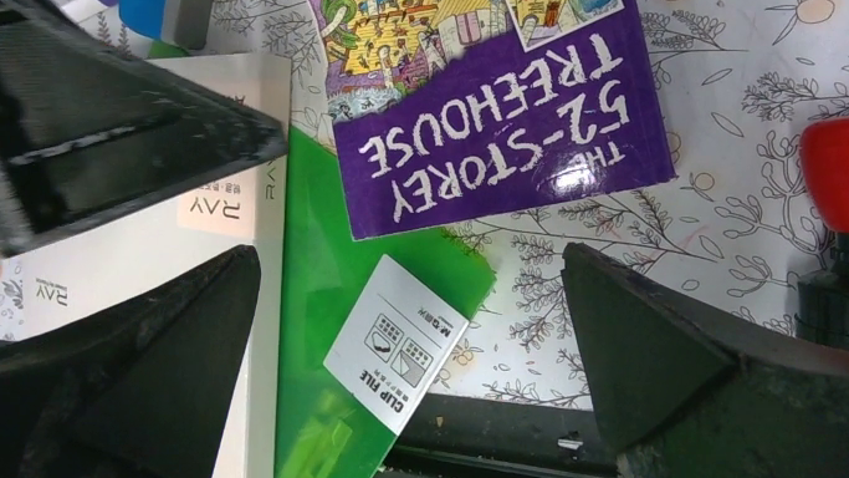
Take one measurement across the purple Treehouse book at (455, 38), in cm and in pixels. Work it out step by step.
Actual size ~ 12.5 cm
Endpoints: (330, 63), (635, 3)
Size in pixels = sqrt((635 - 330)**2 + (63 - 3)**2) = 311 px
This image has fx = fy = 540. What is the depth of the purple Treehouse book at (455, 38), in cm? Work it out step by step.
Depth = focal length * actual size / size in pixels = 540 * 12.5 / 311 = 21.7 cm
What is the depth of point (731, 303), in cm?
20.8
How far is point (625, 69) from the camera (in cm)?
19.6
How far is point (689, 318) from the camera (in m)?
0.090
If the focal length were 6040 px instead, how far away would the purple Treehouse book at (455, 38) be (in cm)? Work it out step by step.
Depth = focal length * actual size / size in pixels = 6040 * 12.5 / 311 = 242.8 cm
